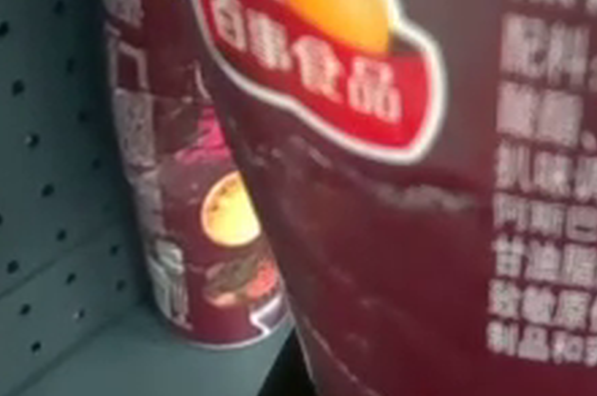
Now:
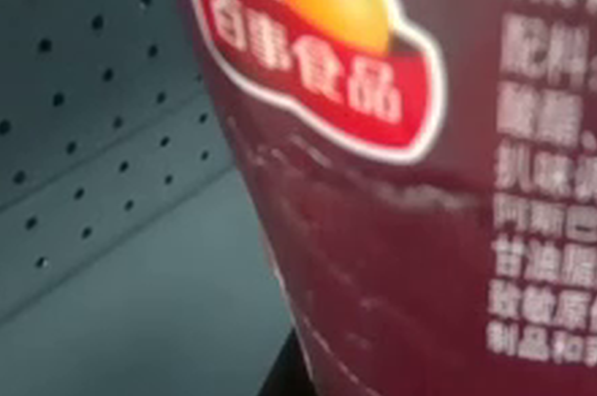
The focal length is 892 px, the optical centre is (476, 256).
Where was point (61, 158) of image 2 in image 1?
[52, 246]
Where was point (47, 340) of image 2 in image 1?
out of view
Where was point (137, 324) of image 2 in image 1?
out of view
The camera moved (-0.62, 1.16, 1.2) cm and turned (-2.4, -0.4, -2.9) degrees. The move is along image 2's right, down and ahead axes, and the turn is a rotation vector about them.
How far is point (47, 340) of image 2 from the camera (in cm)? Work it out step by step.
Same point in image 1: out of view, so can't triangulate
Depth: about 38.4 cm
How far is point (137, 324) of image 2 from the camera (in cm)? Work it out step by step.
Same point in image 1: out of view, so can't triangulate
Depth: about 39.9 cm
